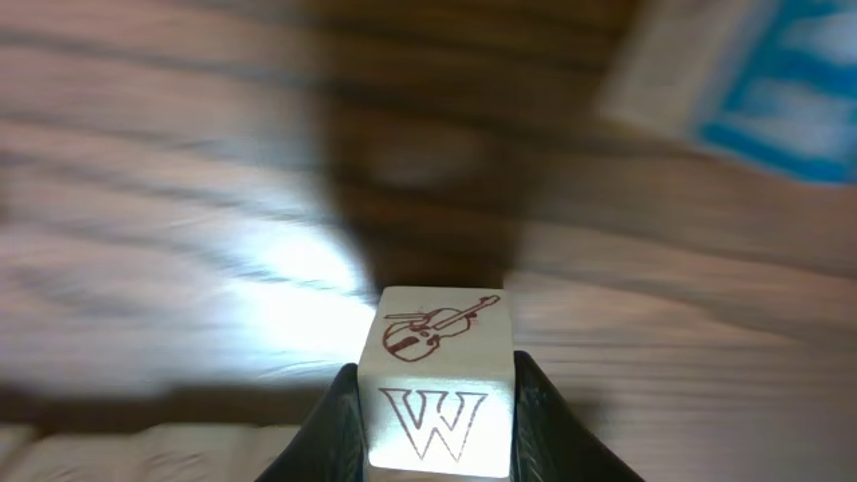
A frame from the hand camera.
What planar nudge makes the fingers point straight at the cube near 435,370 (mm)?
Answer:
Correction is 2 mm right and 12 mm up.
